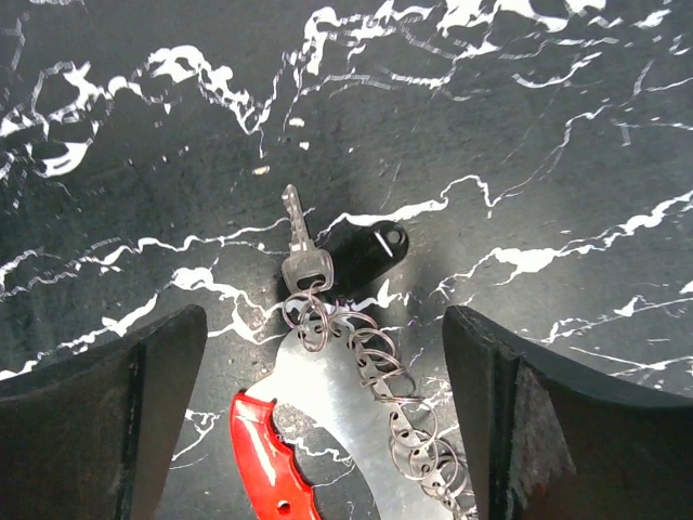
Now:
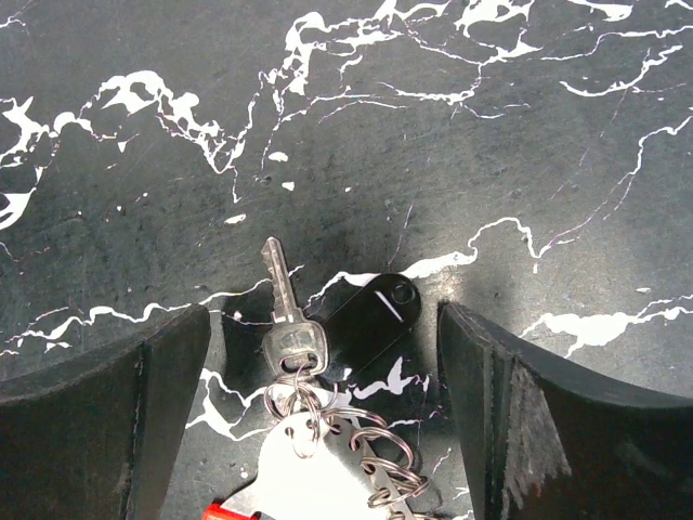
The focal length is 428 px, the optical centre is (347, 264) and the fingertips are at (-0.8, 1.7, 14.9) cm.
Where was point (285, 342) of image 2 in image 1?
[300, 266]
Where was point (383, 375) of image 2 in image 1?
[374, 292]
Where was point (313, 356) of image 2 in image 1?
[322, 277]
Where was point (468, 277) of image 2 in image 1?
[440, 220]
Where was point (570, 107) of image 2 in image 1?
[519, 95]
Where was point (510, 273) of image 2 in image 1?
[471, 217]
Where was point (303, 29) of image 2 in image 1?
[319, 22]
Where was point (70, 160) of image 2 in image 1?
[123, 118]
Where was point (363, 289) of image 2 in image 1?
[362, 229]
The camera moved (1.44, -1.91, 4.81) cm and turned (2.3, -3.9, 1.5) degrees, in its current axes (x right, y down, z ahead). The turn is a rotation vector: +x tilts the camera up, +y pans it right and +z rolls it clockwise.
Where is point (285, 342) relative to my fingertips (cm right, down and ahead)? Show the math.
Same point in image 1: (300, 266)
Lens distortion: small
Corrected for the turn = (300, 266) rotated by (-2.3, 3.9, -1.5) degrees = (330, 284)
Disparity in y = 284 - 342 = -58 px
Pixels from centre = 284 - 264 = 20 px
Depth = (focal length * move down - pixels from centre * move ahead) / disparity = (428 * (-1.91) - 20 * 4.81) / (-58) = (-817.48 - 96.2) / (-58) = -913.68 / (-58) = 15.8 cm
Right of the camera = (x - centre x) * depth / focal length = (285 - 347) * 15.8 / 428 = -2.3 cm
Down from the camera = (y - centre y) * depth / focal length = (342 - 264) * 15.8 / 428 = 2.9 cm
From the fingertips = (right, down, depth) - fingertips = (-2.3, 2.9, 15.8) - (-0.8, 1.7, 14.9) = (-1.5, 1.2, 0.9) cm
Between the fingers? maybe
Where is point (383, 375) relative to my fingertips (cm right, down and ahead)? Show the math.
Same point in image 1: (374, 292)
Lens distortion: small
Corrected for the turn = (374, 292) rotated by (-2.3, 3.9, -1.5) degrees = (405, 308)
Disparity in y = 308 - 375 = -67 px
Pixels from centre = 308 - 264 = 44 px
Depth = (focal length * move down - pixels from centre * move ahead) / disparity = (428 * (-1.91) - 44 * 4.81) / (-67) = (-817.48 - 211.64) / (-67) = -1029.12 / (-67) = 15.4 cm
Right of the camera = (x - centre x) * depth / focal length = (383 - 347) * 15.4 / 428 = 1.3 cm
Down from the camera = (y - centre y) * depth / focal length = (375 - 264) * 15.4 / 428 = 4.0 cm
From the fingertips = (right, down, depth) - fingertips = (1.3, 4.0, 15.4) - (-0.8, 1.7, 14.9) = (2.1, 2.3, 0.5) cm
Between the fingers? no
